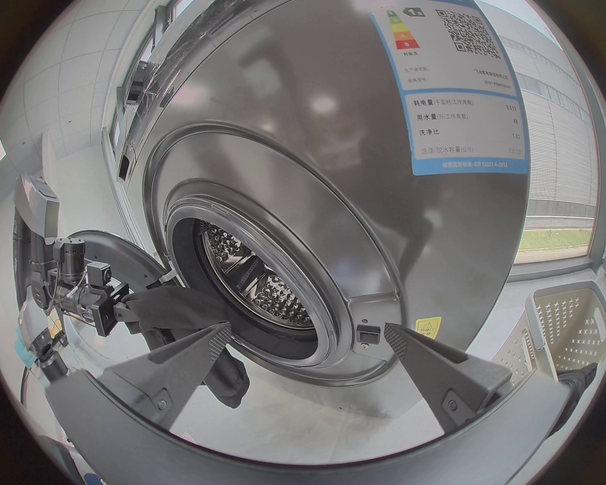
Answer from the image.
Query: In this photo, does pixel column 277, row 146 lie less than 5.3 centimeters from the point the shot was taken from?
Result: no
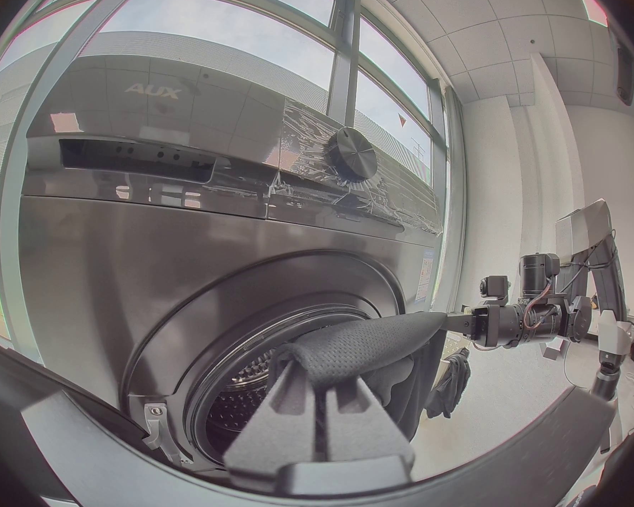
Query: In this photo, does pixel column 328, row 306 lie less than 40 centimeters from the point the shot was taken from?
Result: yes
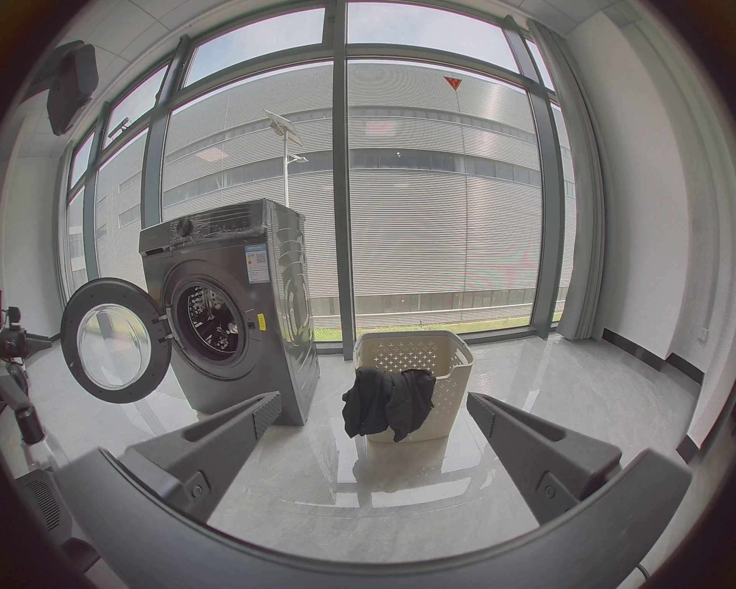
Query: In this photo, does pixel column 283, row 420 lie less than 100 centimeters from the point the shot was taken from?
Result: yes
